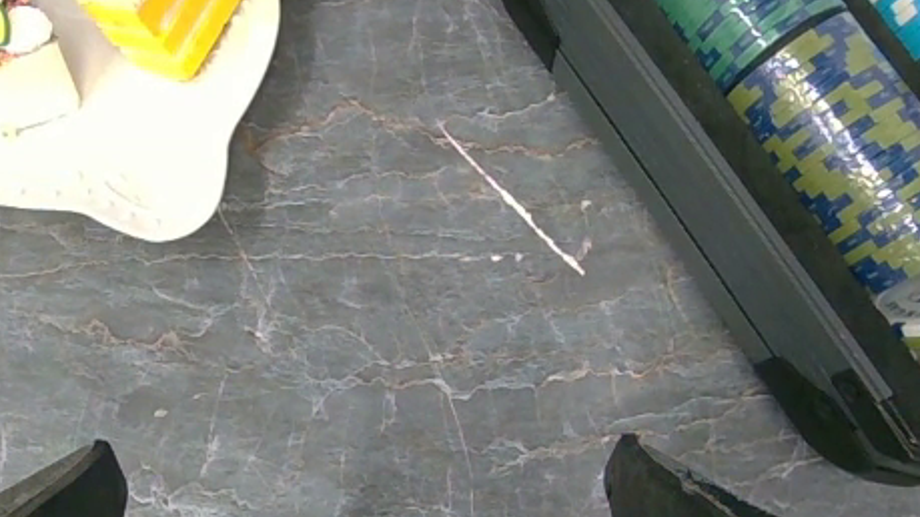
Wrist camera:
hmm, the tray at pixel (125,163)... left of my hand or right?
I'm going with left.
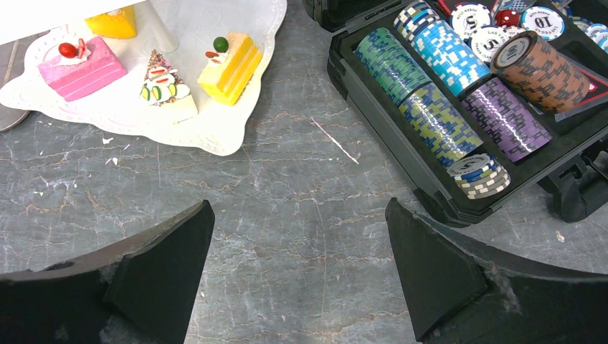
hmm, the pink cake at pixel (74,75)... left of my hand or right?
I'm going with left.
